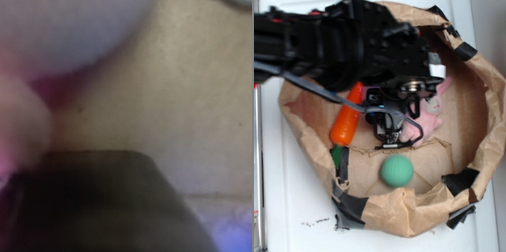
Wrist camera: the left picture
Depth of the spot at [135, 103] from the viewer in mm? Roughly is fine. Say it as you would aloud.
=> Sixty-one millimetres.
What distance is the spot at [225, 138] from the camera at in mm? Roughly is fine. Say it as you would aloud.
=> Sixty-four millimetres.
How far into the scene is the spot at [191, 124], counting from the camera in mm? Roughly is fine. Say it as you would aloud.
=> Sixty-three millimetres.
